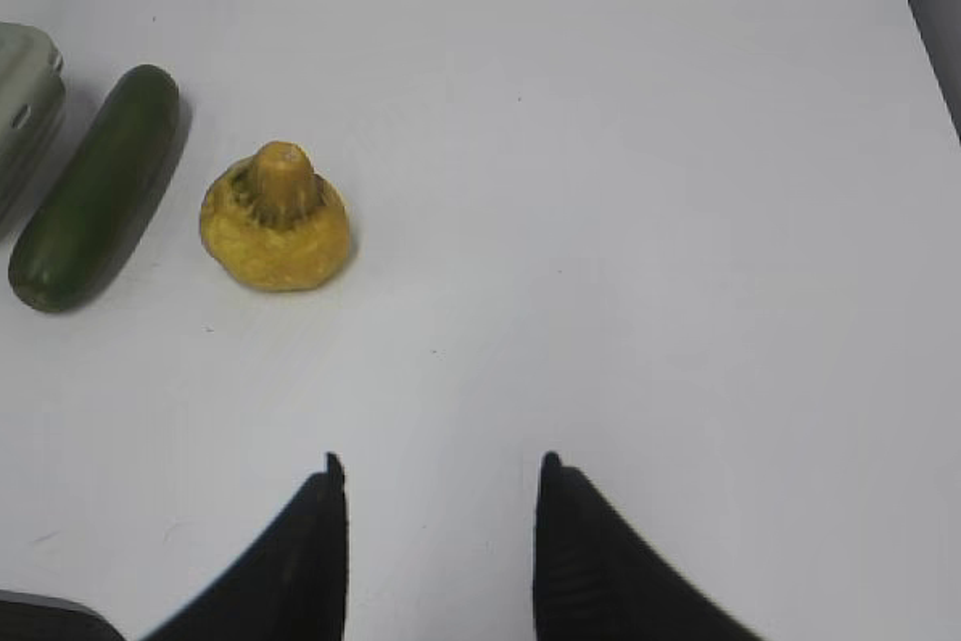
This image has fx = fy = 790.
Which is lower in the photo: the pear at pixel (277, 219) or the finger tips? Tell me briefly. In the photo, the finger tips appear lower than the pear at pixel (277, 219).
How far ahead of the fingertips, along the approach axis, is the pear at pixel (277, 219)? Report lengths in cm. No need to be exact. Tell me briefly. About 27 cm, forward only.
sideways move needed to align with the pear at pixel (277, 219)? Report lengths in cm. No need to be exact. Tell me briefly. About 7 cm to the left.
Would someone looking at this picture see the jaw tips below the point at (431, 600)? No.
